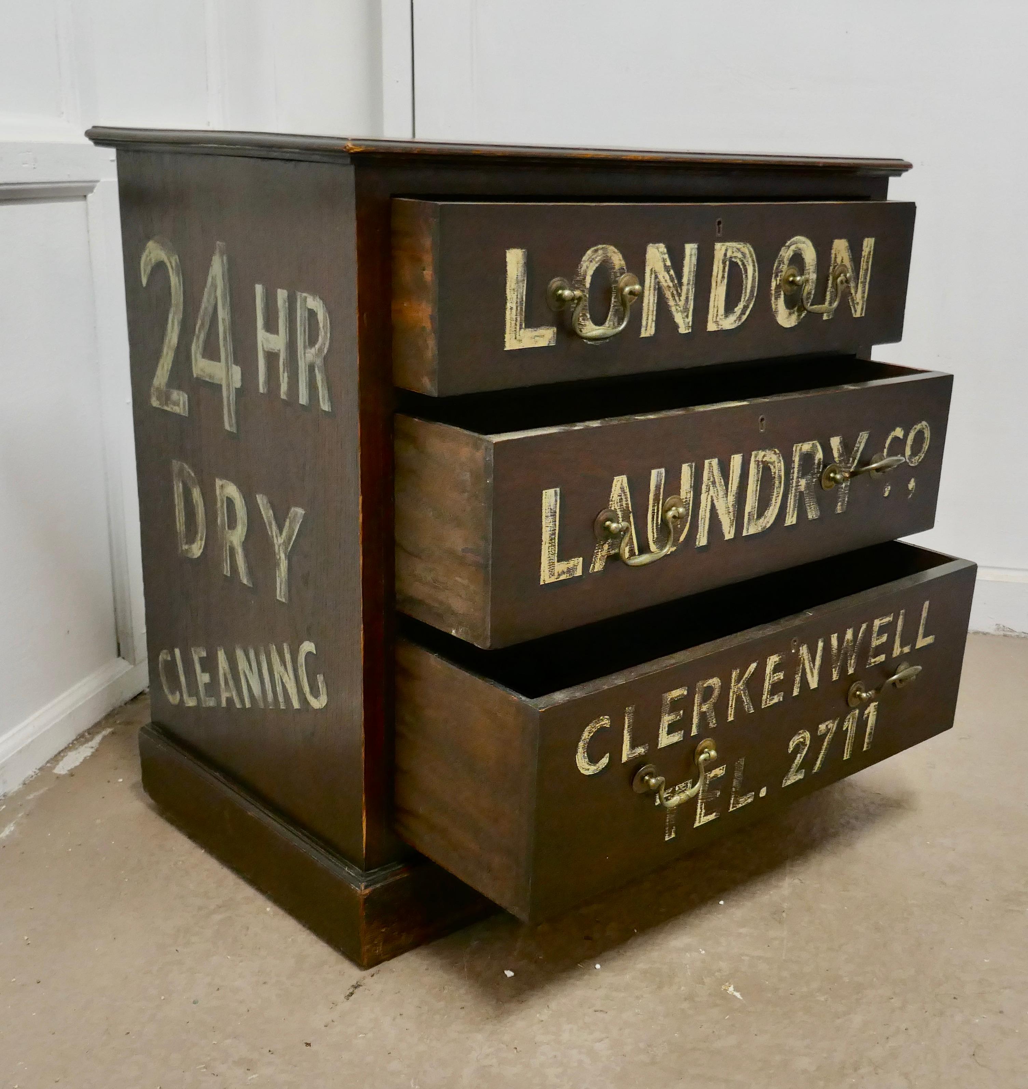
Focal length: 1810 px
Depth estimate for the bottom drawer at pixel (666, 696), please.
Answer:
1.76 m
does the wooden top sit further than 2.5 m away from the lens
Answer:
No
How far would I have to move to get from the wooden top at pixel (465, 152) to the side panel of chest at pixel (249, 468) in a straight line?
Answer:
0.41 m
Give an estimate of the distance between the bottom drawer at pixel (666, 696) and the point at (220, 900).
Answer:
0.54 m
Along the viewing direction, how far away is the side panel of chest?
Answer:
1.85 m
